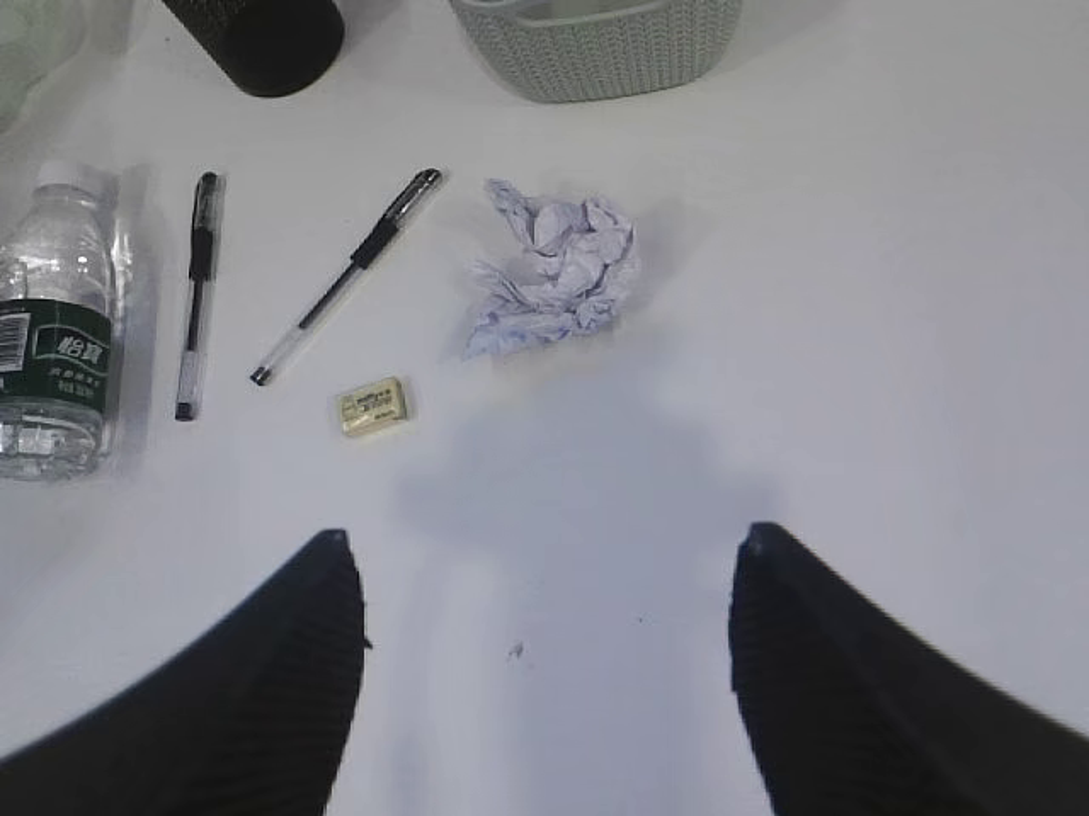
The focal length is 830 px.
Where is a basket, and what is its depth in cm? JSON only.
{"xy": [652, 46], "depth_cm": 40.2}
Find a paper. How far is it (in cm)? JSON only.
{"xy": [569, 281], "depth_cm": 39.8}
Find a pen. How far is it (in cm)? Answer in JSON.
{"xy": [426, 182], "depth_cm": 46.0}
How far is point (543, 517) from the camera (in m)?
0.390
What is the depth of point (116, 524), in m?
0.442
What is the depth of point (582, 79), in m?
0.429
